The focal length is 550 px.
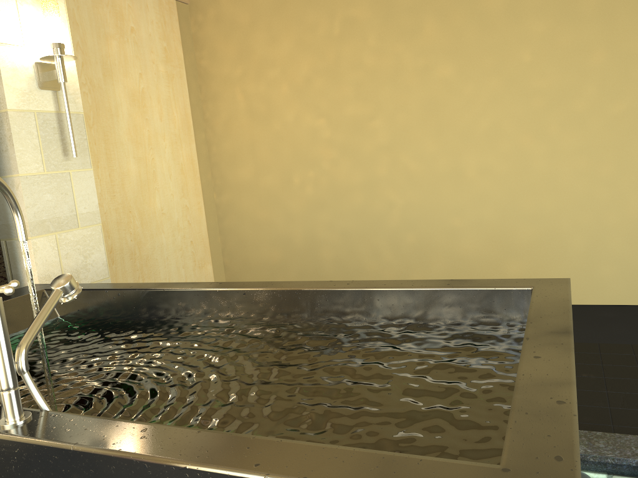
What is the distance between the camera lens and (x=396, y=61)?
12.8 feet

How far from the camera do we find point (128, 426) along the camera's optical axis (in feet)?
3.02

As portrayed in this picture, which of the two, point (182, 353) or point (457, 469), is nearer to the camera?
point (457, 469)

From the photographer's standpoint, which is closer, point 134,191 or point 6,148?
point 6,148

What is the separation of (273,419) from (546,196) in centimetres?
305

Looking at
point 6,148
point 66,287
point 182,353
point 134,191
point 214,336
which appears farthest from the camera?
point 134,191

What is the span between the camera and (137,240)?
3.83 m

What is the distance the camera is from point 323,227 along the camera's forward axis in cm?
435

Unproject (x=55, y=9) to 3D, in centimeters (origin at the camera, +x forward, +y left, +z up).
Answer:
(272, 130, 109)

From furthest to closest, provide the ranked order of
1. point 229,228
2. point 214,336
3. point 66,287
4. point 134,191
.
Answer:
point 229,228 → point 134,191 → point 214,336 → point 66,287

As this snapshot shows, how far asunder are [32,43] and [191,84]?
1.79m

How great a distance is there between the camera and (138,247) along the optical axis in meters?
3.83

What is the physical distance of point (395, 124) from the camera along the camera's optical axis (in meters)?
3.98

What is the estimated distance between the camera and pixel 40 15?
2810mm

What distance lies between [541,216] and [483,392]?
2820mm

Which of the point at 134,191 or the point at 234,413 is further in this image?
the point at 134,191

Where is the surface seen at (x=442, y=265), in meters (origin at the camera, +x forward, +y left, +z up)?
(4.02, -0.90, -0.25)

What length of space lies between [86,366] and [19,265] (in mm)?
1445

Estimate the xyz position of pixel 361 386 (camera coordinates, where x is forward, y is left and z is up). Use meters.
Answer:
(1.24, -0.10, -0.35)

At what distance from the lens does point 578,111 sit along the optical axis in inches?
138

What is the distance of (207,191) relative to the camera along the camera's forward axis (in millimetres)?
4618

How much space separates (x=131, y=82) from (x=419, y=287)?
2.99 m

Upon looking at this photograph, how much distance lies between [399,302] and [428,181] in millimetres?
2438
